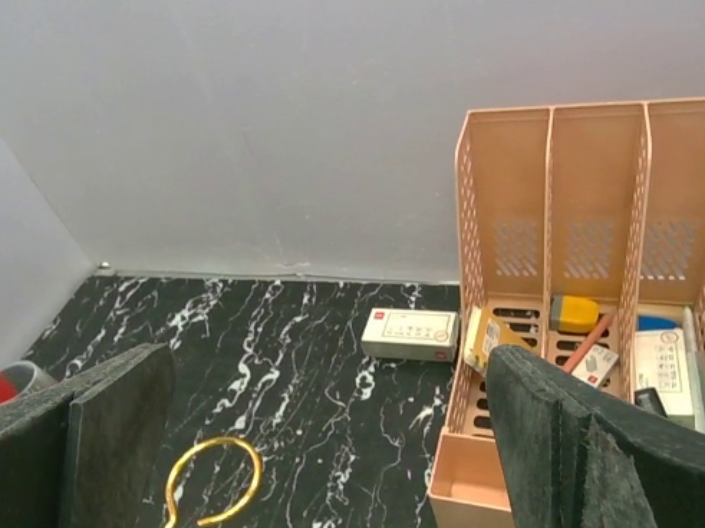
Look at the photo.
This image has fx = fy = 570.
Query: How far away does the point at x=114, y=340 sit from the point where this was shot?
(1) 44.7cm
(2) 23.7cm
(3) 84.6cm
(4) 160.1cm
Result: (3) 84.6cm
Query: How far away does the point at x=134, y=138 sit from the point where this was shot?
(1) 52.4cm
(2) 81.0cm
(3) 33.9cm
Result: (2) 81.0cm
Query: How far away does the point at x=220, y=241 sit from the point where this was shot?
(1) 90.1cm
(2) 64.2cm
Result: (1) 90.1cm
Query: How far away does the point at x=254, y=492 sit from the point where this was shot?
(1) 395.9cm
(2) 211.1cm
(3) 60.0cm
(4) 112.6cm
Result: (3) 60.0cm
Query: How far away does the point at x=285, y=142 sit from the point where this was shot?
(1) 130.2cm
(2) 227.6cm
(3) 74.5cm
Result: (3) 74.5cm
